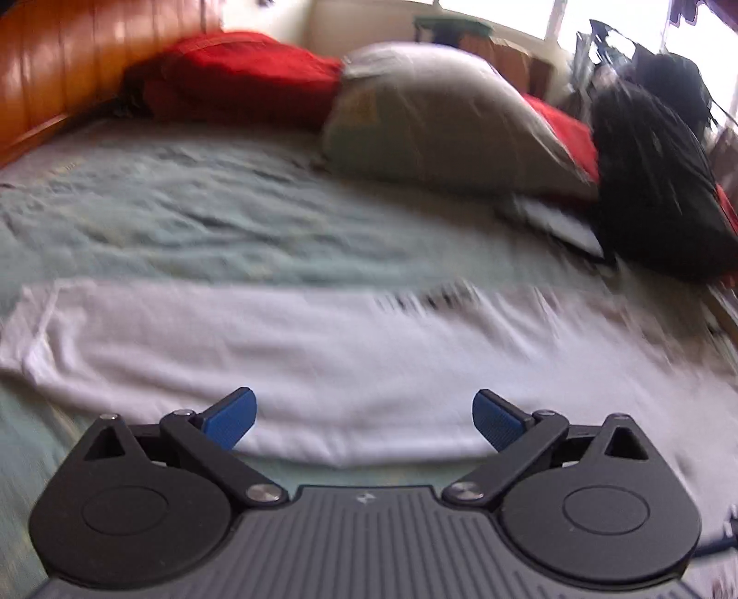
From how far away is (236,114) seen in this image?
0.583 metres

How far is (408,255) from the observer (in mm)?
329

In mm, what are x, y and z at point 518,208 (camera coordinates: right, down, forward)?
(232, -157, 469)

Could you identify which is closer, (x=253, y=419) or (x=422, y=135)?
(x=253, y=419)

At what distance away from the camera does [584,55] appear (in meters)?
1.150

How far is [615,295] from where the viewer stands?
1.156ft

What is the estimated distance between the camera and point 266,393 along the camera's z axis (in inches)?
7.37

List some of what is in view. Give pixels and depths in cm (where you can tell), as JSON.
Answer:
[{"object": "grey-green pillow", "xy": [443, 120], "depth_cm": 44.4}, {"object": "black backpack", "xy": [655, 184]}]

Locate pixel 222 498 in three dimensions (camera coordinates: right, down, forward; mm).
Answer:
(-29, 38, 58)

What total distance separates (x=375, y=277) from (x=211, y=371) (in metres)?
0.159

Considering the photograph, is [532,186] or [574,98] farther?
[574,98]

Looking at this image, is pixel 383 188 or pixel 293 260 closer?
pixel 293 260

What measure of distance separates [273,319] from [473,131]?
0.408 meters

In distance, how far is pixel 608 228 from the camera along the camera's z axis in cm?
46.1

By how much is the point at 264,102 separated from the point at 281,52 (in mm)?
308

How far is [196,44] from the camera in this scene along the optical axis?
0.559 m

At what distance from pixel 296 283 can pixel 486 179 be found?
34.2 centimetres

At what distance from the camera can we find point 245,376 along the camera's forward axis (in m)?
0.193
